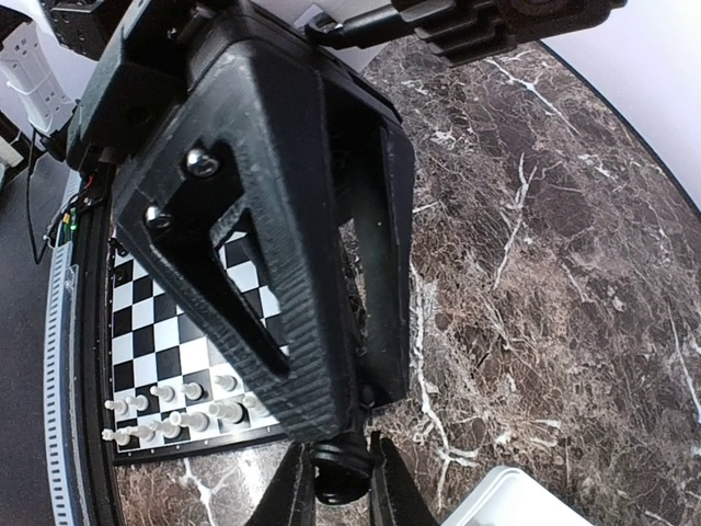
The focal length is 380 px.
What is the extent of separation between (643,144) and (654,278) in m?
0.191

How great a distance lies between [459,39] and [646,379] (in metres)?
0.335

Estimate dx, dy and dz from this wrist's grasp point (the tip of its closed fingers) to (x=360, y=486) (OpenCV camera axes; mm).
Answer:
(4, -5, -24)

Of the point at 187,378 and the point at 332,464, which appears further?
the point at 187,378

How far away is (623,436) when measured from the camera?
0.231m

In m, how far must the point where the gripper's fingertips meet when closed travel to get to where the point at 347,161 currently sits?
0.081

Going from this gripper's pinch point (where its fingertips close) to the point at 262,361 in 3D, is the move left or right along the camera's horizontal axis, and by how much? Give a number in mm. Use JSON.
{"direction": "left", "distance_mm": 18}

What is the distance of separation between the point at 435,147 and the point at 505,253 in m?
0.150

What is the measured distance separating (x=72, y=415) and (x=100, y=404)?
5.1 centimetres

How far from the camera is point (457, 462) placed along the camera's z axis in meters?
0.261

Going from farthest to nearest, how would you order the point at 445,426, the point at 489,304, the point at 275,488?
the point at 489,304 → the point at 445,426 → the point at 275,488

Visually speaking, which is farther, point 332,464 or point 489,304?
point 489,304

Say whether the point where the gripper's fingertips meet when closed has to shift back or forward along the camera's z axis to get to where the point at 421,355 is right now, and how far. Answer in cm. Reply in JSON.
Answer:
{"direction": "forward", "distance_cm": 21.4}

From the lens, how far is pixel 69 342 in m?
0.392

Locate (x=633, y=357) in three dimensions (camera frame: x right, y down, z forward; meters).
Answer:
(0.262, 0.084, 0.257)

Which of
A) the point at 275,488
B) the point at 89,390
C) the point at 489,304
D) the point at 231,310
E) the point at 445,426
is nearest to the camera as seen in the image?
the point at 275,488

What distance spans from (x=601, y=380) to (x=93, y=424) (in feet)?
1.698

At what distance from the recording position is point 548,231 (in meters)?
0.329

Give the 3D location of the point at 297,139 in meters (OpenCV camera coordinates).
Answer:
(-0.008, -0.024, 0.069)

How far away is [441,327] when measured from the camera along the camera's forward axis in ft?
1.030

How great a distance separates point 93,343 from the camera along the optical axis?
0.385 meters

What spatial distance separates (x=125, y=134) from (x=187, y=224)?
2.9 centimetres

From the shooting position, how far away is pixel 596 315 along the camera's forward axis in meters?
0.283

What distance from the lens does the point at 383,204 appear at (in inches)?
3.70

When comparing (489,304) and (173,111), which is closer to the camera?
(173,111)

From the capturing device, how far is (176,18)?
0.211 ft

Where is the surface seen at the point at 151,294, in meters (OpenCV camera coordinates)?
(-0.207, 0.034, 0.377)
